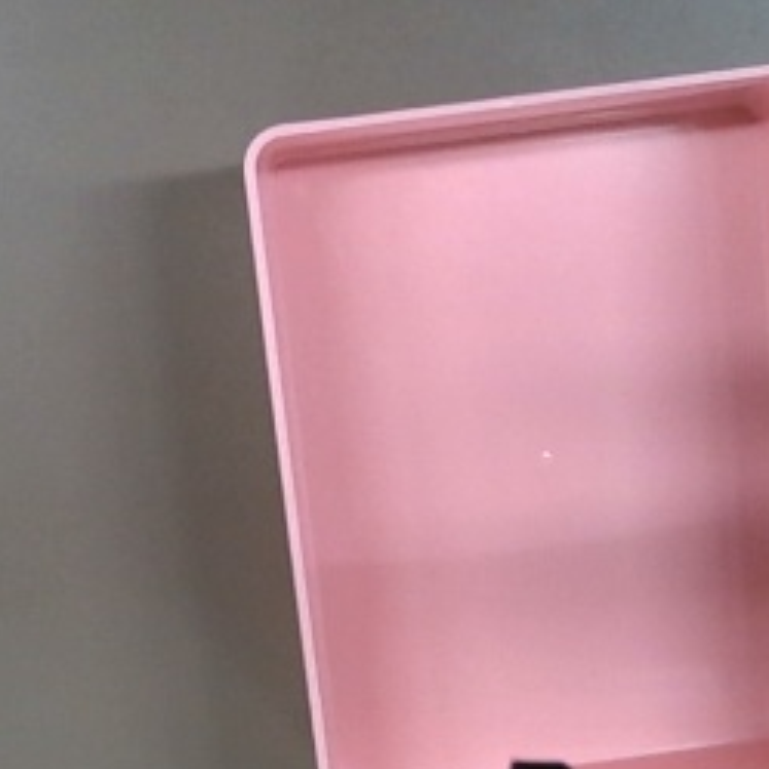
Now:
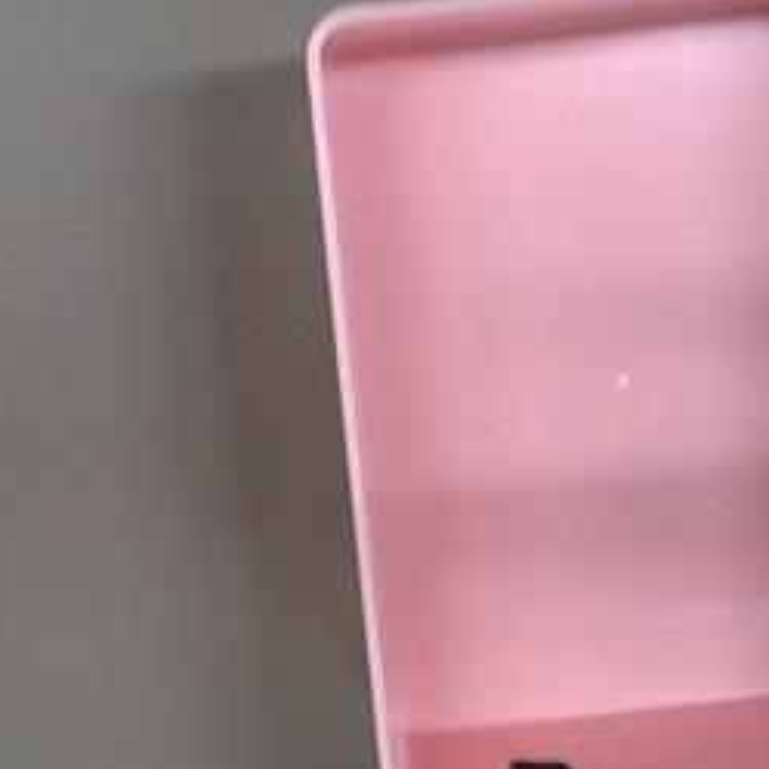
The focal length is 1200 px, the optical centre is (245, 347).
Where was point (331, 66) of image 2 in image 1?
[269, 172]
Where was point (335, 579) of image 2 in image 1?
[284, 645]
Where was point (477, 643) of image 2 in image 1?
[418, 705]
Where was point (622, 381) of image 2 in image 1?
[545, 456]
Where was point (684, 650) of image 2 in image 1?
[612, 708]
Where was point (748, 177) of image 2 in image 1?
[653, 268]
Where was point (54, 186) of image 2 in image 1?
[19, 282]
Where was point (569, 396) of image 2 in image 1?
[497, 471]
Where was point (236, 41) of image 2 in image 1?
[185, 150]
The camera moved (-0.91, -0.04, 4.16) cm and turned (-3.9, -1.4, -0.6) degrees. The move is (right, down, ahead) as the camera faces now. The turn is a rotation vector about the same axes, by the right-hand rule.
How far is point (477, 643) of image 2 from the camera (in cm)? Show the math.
In image 1: (418, 705)
Lens distortion: small
With the camera's turn undone = (418, 705) rotated by (3.9, 1.4, 0.6) degrees = (441, 621)
Disparity in x = 441 - 477 = -36 px
Pixels from centre = 441 - 245 = 196 px
Depth = (focal length * move right - pixels from centre * move ahead) / disparity = (1200 * (-0.91) - 196 * 4.16) / (-36) = (-1092 - 815.36) / (-36) = -1907.36 / (-36) = 53.0 cm
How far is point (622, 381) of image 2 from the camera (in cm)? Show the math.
In image 1: (545, 456)
Lens distortion: small
With the camera's turn undone = (545, 456) rotated by (3.9, 1.4, 0.6) degrees = (574, 378)
Disparity in x = 574 - 622 = -48 px
Pixels from centre = 574 - 245 = 329 px
Depth = (focal length * move right - pixels from centre * move ahead) / disparity = (1200 * (-0.91) - 329 * 4.16) / (-48) = (-1092 - 1368.64) / (-48) = -2460.64 / (-48) = 51.3 cm
